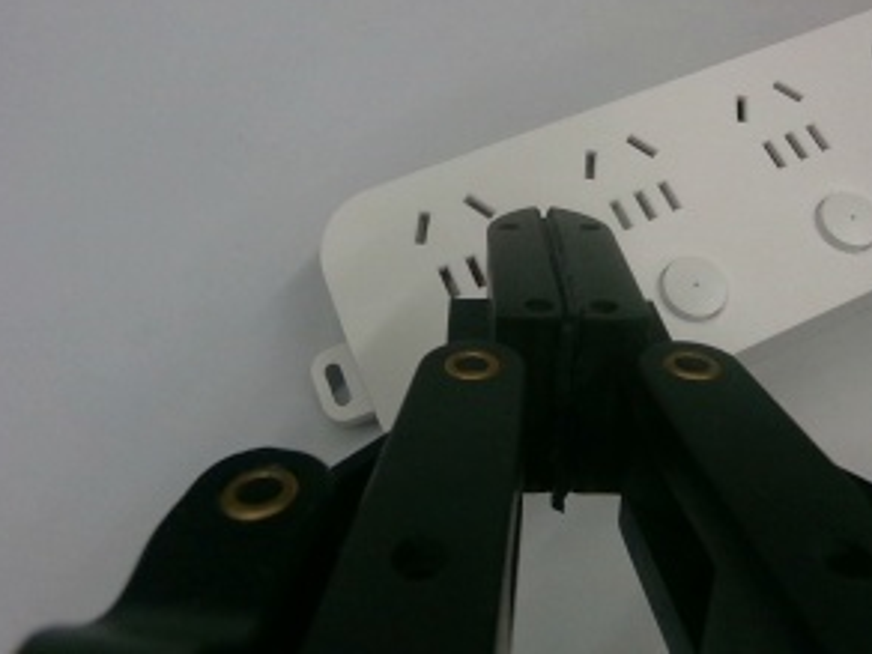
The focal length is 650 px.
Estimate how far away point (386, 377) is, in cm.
13.4
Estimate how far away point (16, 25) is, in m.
0.20
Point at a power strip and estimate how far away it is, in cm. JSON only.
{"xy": [795, 174], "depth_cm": 15.4}
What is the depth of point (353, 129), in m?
0.19
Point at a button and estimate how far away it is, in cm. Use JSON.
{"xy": [694, 285], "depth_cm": 14.2}
